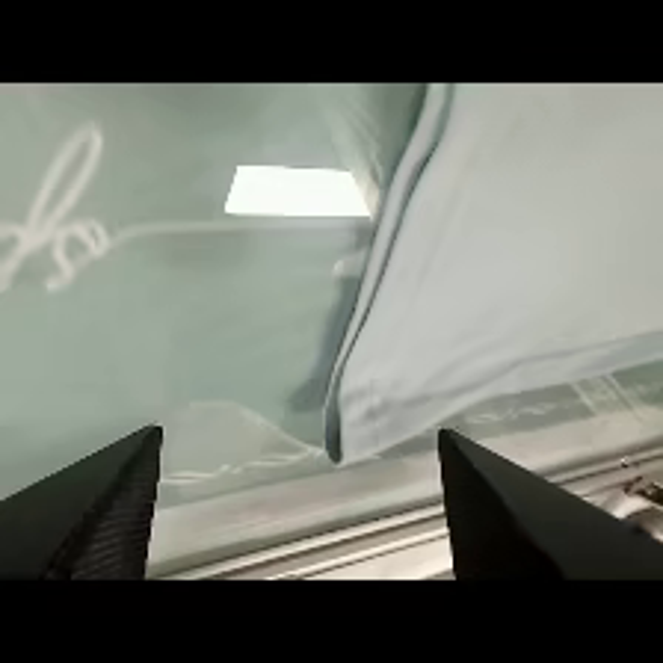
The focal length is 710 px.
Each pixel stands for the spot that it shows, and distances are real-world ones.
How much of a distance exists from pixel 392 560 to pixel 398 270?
24.1 cm

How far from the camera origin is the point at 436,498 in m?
0.38

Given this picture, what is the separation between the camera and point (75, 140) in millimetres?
148

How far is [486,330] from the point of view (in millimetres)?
267

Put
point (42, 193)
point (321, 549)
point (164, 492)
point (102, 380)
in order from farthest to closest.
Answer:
point (321, 549)
point (164, 492)
point (102, 380)
point (42, 193)

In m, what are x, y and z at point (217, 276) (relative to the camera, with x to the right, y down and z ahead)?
(-0.025, -0.018, 0.191)

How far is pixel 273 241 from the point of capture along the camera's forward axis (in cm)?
19.0

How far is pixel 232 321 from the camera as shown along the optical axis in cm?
20.7

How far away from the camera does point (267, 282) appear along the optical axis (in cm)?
20.0

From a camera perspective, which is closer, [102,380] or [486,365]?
[102,380]

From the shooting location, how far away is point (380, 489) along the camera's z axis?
0.34 m

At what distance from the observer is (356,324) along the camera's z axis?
23.0cm

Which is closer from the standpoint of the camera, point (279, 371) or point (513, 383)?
point (279, 371)

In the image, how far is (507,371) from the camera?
300 millimetres

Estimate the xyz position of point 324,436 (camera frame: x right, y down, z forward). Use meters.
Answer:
(0.006, 0.037, 0.277)

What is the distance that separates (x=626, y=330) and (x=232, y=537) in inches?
7.74

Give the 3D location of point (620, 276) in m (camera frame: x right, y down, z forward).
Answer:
(0.122, -0.026, 0.279)

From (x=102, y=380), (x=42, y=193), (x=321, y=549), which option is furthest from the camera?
(x=321, y=549)

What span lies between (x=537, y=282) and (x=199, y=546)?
0.574 feet

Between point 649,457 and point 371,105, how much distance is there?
395 millimetres

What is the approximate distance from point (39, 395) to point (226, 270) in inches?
2.47

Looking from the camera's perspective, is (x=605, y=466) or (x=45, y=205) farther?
(x=605, y=466)

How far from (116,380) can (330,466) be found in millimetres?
119
